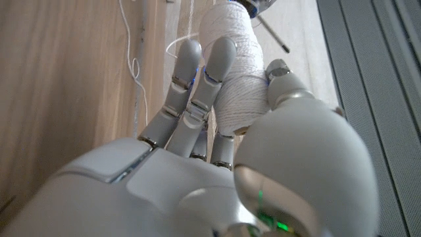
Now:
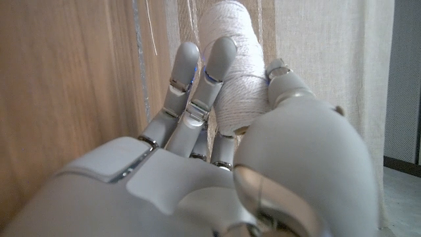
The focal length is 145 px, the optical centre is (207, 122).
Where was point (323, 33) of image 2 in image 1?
hidden
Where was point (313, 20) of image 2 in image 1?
hidden
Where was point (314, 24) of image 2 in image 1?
hidden
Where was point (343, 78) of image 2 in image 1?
hidden
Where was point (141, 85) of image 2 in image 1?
hidden
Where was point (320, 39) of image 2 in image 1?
hidden
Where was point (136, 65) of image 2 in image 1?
hidden
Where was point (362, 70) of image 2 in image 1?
hidden
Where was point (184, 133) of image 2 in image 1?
moved
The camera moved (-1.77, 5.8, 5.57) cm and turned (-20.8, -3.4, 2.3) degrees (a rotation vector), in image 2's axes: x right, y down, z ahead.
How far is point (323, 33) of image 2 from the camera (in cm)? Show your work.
In image 1: hidden, so can't triangulate
Estimated depth ≈ 49.1 cm
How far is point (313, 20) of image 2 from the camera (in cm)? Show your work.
In image 1: hidden, so can't triangulate
Estimated depth ≈ 48.5 cm
